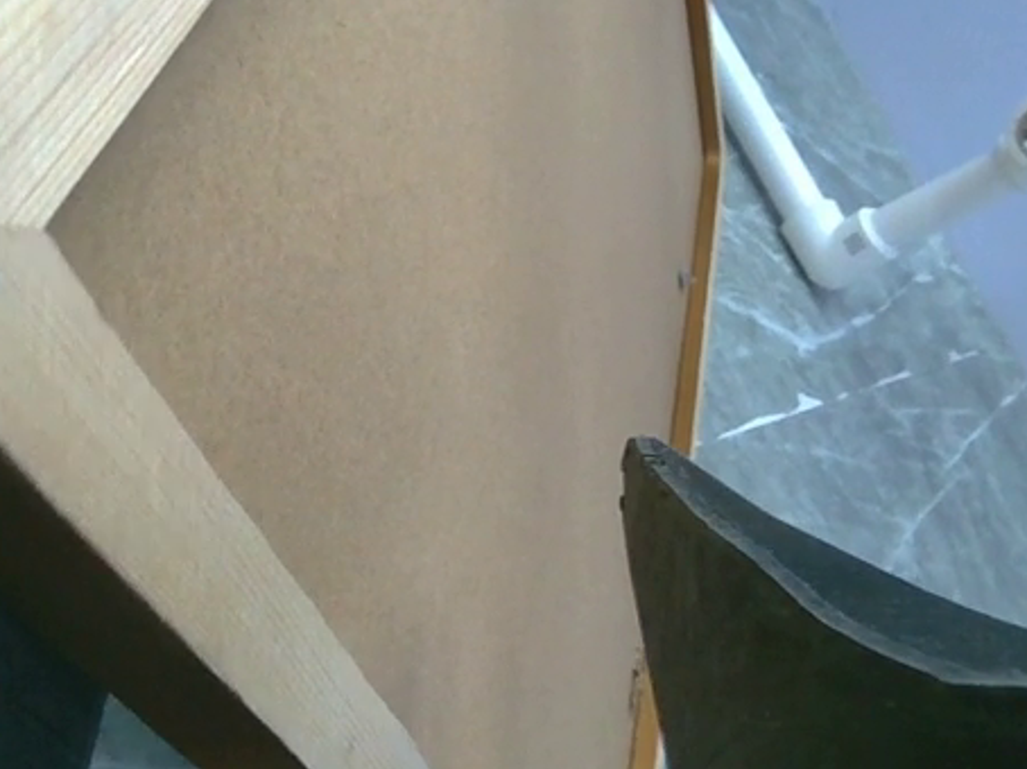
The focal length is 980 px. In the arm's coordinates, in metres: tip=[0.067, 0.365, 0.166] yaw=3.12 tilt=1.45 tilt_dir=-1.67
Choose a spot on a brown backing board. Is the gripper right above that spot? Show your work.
Brown backing board: at (437, 249)
Where the gripper would land: (380, 457)
Error right in the picture ≈ 0.009 m
Error up in the picture ≈ 0.042 m
Picture right, in the arm's axes = (cos(yaw), sin(yaw)) = (cos(3.12), sin(3.12)) = (-1.000, 0.022)
Picture up, in the arm's axes = (-sin(yaw), cos(yaw)) = (-0.022, -1.000)
Move = error right * picture right + error up * picture up = 0.009 * (-1.000, 0.022) + 0.042 * (-0.022, -1.000) = (-0.010, -0.042) m
Target = tip + move = (0.067, 0.365) + (-0.010, -0.042) = (0.057, 0.323) m
Length of the move = sqrt((-0.010)^2 + (-0.042)^2) = 0.043 m
Lined up (within 0.02 m)? 0.043 >= 0.02, so no
